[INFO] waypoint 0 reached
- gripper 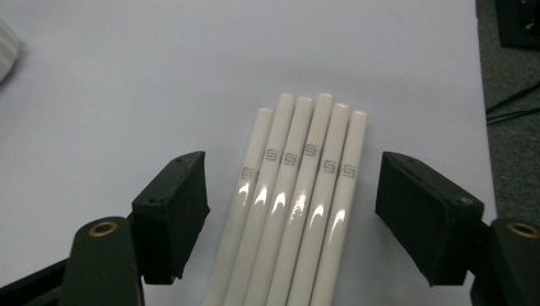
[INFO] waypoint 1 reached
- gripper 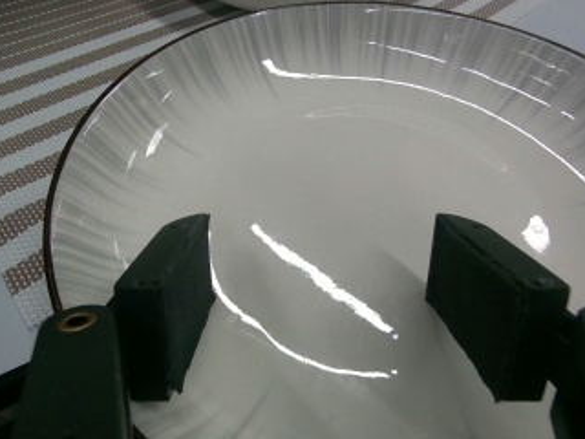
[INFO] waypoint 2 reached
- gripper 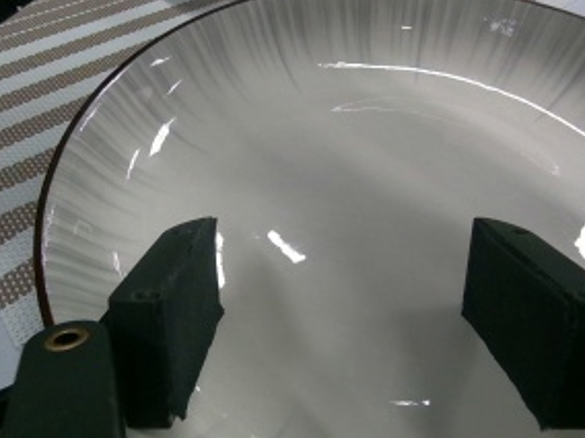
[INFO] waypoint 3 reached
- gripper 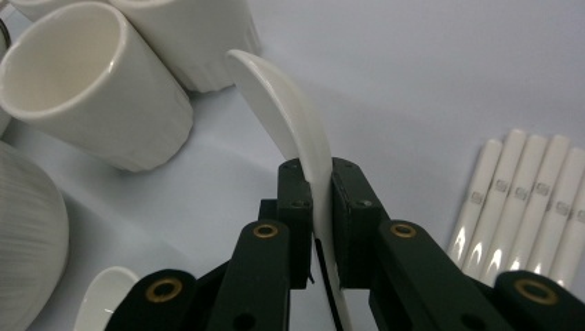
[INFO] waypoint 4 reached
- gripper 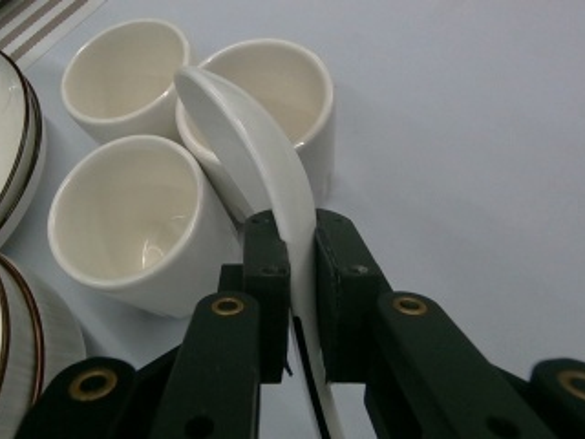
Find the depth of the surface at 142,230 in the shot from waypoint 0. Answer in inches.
Depth: 2.6 in.
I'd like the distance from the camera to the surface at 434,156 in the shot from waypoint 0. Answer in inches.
It's about 4.5 in away.
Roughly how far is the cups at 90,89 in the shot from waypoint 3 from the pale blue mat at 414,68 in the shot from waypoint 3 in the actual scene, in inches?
Approximately 6.4 in.
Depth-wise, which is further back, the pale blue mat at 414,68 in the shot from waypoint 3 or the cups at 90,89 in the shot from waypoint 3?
The pale blue mat lies farther out.
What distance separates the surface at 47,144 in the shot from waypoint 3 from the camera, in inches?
Close to 7.9 in.
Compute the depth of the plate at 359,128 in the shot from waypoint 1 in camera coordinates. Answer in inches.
Somewhere near 6.2 in.
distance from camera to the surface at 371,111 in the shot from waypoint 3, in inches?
About 6.6 in from the camera.
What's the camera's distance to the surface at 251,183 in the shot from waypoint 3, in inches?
It's roughly 6.4 in from the lens.
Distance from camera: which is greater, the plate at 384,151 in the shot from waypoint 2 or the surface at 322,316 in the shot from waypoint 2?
The plate at 384,151 in the shot from waypoint 2 sits farther back.
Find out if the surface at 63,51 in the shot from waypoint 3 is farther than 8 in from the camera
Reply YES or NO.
NO.
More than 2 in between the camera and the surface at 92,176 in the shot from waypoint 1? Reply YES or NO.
YES.
